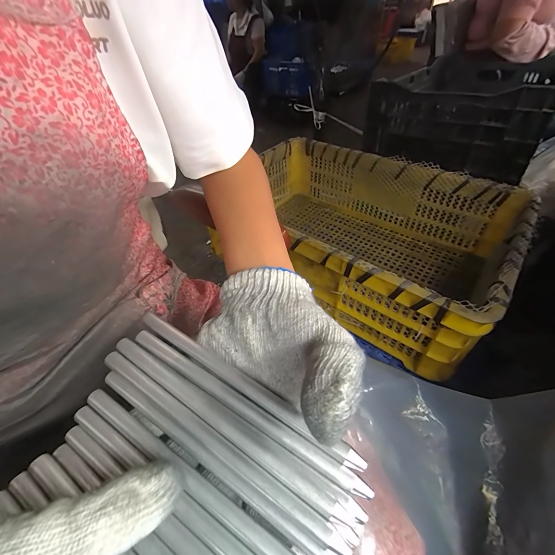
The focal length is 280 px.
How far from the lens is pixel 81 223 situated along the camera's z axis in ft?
0.531

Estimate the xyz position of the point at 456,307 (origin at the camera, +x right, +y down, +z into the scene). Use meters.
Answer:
(0.244, 0.040, 0.386)

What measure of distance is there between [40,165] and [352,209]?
83.6 centimetres

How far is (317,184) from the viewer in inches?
36.08

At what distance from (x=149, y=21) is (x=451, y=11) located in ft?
5.557

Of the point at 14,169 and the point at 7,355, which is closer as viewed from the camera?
the point at 14,169

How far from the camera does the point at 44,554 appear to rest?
93 millimetres

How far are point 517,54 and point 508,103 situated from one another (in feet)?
2.747

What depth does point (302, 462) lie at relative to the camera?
0.138 metres

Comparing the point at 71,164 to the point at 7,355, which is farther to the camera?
the point at 7,355

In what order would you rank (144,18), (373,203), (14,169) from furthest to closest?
1. (373,203)
2. (144,18)
3. (14,169)

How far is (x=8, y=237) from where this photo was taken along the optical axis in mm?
134

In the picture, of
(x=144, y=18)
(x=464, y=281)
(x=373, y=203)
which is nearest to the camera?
(x=144, y=18)

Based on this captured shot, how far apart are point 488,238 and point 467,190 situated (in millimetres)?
128

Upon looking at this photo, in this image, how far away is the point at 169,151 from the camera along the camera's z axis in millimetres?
219

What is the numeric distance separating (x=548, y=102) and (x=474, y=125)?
0.449 feet

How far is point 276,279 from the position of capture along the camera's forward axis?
0.197 meters

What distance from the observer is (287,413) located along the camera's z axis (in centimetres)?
14.7

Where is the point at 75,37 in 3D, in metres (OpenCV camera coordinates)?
(-0.099, -0.117, 0.138)

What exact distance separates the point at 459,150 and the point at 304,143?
0.412m

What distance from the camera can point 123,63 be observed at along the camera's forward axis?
0.540 ft

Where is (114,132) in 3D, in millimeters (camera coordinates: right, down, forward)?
(-95, -84, 164)

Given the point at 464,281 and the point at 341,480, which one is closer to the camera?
the point at 341,480
